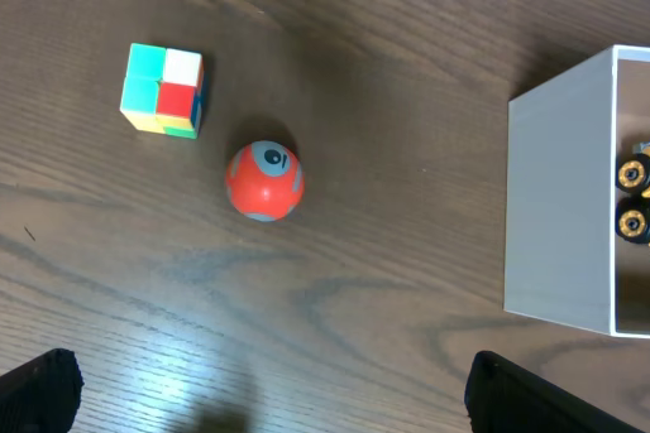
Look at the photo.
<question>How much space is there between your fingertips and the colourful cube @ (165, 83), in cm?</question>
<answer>about 24.4 centimetres</answer>
